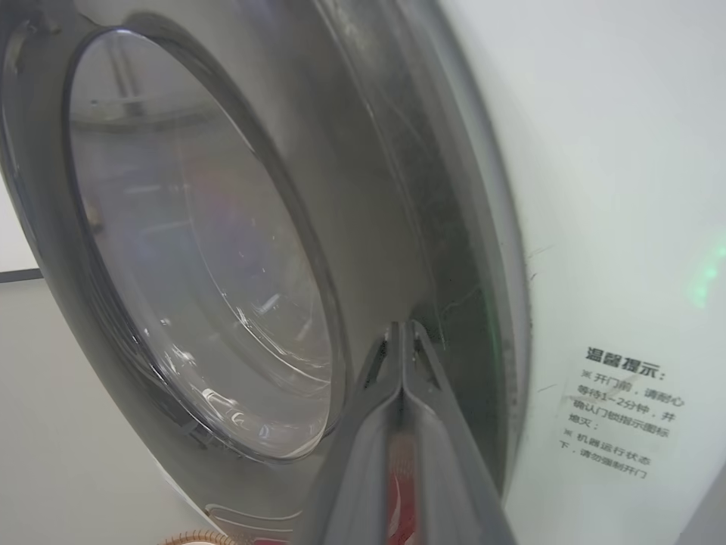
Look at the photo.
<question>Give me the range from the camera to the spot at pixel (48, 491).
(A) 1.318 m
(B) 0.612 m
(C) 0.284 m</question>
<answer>B</answer>
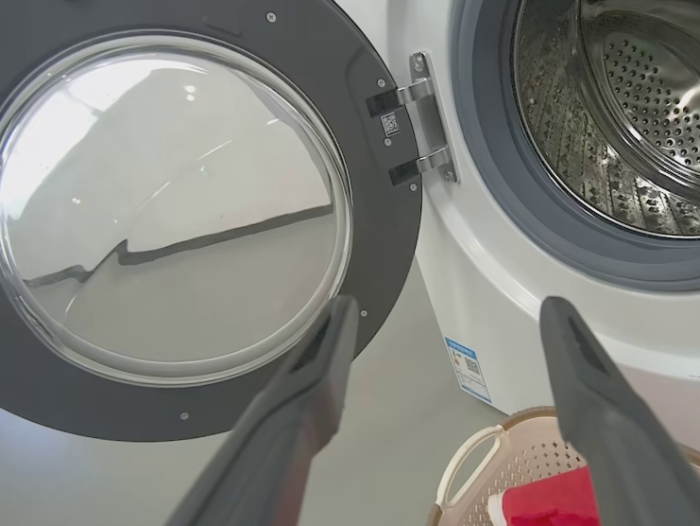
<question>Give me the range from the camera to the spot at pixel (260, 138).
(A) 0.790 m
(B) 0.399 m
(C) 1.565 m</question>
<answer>B</answer>
